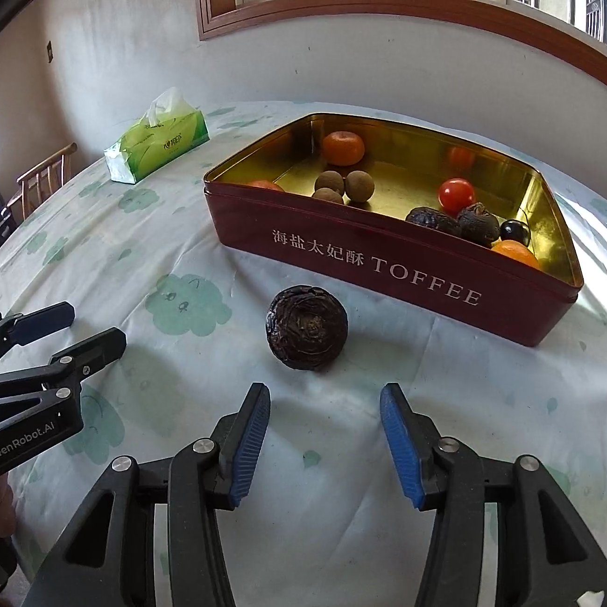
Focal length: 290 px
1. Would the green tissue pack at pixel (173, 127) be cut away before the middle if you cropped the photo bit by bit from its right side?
no
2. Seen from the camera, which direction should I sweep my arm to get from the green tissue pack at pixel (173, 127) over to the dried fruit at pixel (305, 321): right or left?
right
